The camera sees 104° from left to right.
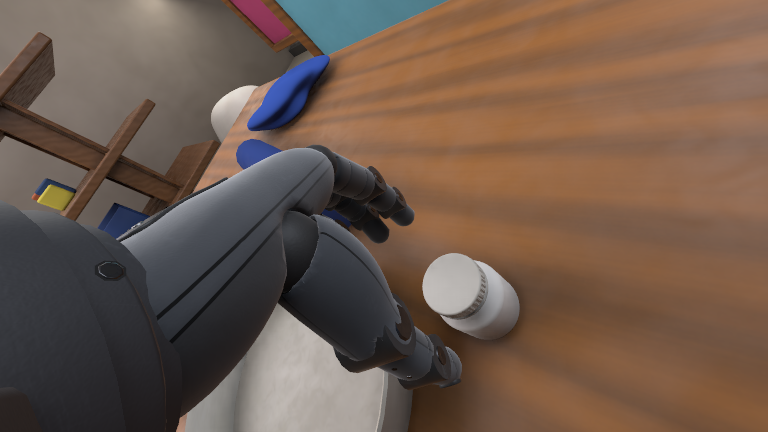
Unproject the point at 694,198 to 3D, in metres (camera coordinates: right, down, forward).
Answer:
(0.174, -0.010, 0.170)

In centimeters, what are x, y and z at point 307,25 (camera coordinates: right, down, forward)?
(-43.3, -107.7, 171.7)

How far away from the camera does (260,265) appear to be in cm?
7.0

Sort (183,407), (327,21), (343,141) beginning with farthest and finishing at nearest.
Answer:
(327,21) > (343,141) > (183,407)

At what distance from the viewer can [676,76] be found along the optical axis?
204 millimetres

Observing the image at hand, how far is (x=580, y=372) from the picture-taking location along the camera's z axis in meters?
0.167

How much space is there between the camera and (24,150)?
2156mm

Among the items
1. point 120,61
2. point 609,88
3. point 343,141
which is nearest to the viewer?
point 609,88

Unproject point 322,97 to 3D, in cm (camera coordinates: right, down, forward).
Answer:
(-11.1, -21.3, 54.7)

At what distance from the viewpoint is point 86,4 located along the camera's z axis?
7.576 ft

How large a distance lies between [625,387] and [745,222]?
0.339 ft

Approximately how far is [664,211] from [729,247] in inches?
1.24

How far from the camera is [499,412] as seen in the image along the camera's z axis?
0.593 feet

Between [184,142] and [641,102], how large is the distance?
11.132 ft

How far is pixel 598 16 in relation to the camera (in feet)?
0.864

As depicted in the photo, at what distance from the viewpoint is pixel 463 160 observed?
283 millimetres

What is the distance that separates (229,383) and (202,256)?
336mm

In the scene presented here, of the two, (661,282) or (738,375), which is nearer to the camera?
(738,375)

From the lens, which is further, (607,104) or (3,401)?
(607,104)

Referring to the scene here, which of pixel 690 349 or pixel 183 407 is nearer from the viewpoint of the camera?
pixel 183 407

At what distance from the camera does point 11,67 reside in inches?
52.72

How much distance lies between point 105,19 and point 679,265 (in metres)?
3.601

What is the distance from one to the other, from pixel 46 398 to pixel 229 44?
379.2cm
